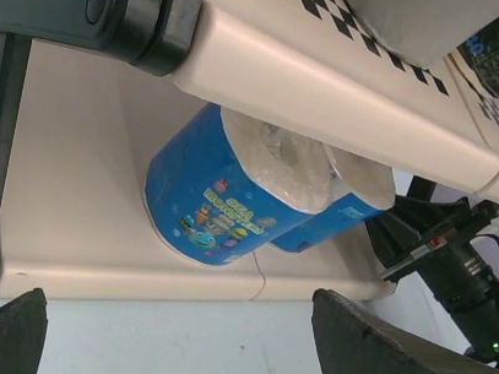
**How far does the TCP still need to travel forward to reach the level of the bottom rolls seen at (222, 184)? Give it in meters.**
0.156 m.

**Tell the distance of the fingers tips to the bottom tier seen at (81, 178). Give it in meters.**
0.239 m.

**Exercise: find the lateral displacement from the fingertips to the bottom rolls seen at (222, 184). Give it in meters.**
Right 0.029 m.

